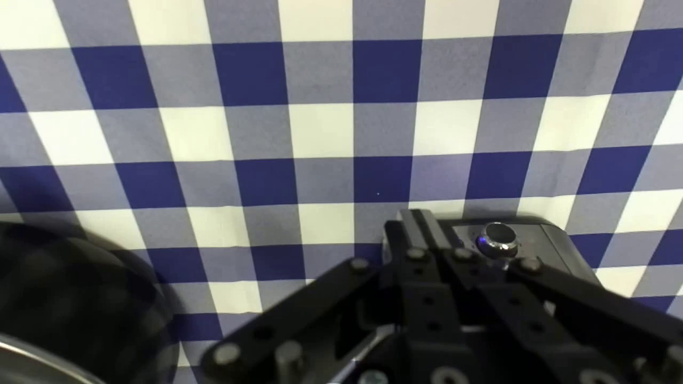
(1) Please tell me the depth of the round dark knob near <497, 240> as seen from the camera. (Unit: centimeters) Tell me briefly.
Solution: Its depth is about 25.9 cm.
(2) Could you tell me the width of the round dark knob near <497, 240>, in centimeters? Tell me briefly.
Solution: Close to 2.5 cm.
